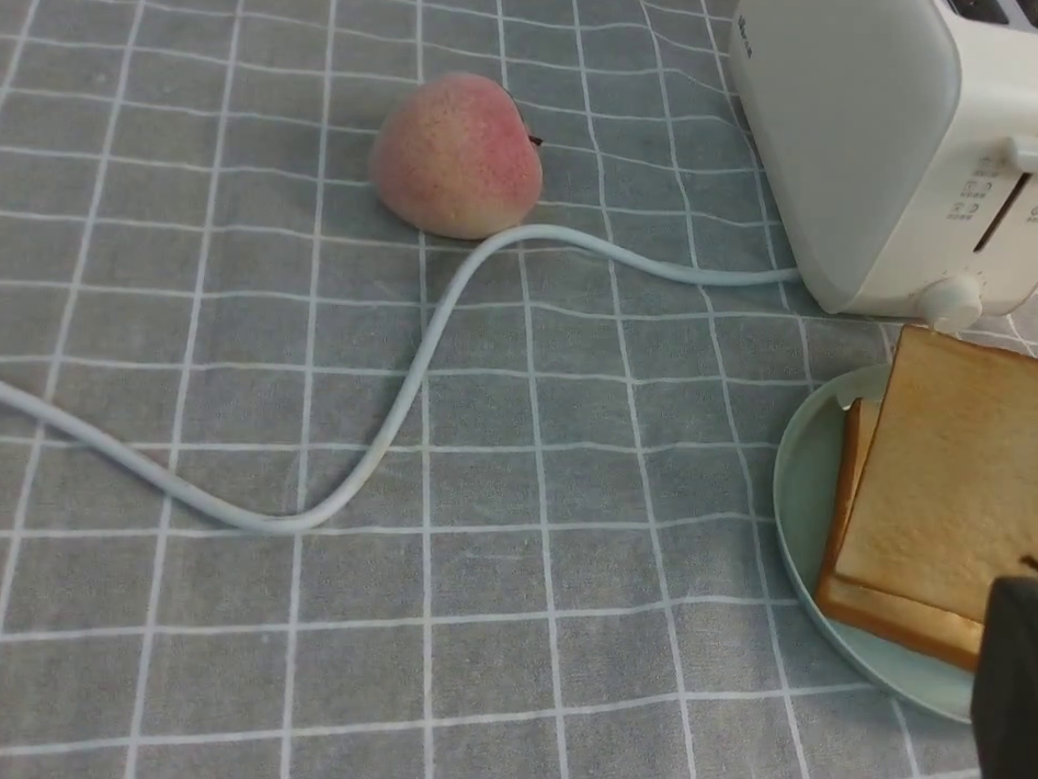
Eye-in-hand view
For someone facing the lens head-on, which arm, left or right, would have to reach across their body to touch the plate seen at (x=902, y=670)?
Right.
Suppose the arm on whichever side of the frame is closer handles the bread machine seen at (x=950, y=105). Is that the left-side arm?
No.
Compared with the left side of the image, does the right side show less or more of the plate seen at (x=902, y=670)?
More.
